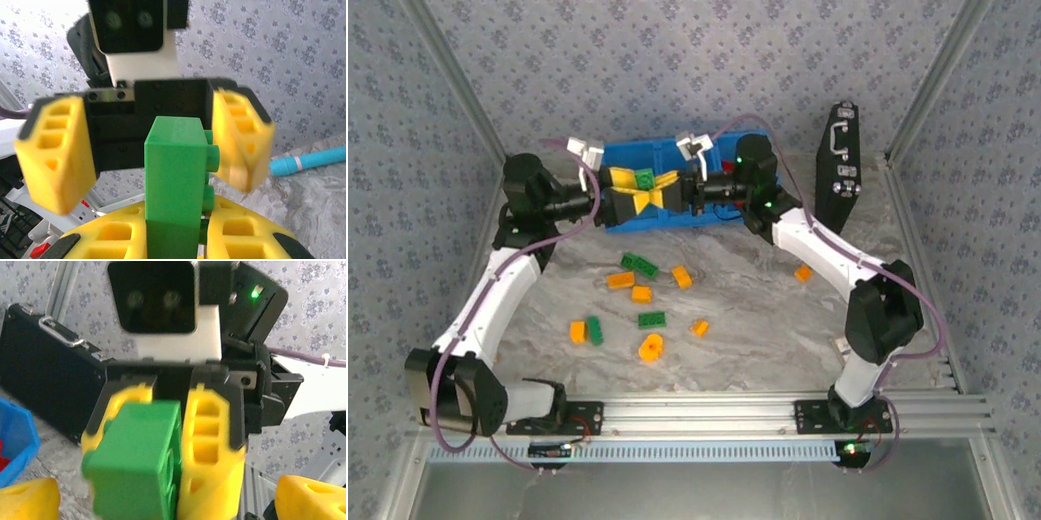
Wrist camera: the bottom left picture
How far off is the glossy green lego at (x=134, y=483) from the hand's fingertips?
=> It measures 2.8cm.
